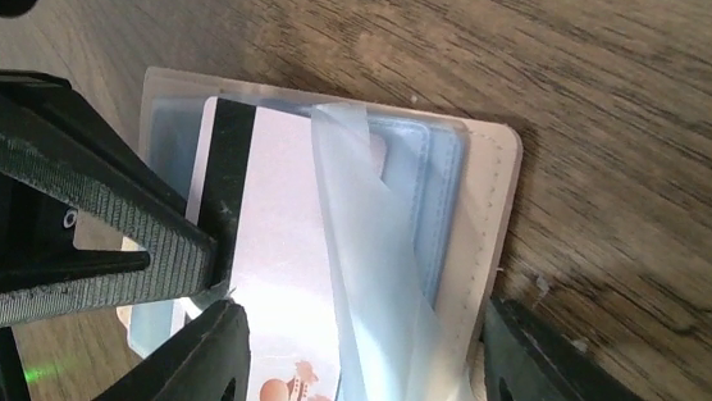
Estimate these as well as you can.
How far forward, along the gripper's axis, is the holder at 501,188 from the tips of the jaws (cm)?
1.4 centimeters.
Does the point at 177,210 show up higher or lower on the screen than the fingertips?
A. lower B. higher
B
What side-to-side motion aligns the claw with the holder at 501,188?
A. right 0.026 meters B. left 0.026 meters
A
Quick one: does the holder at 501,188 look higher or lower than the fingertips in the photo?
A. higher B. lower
A
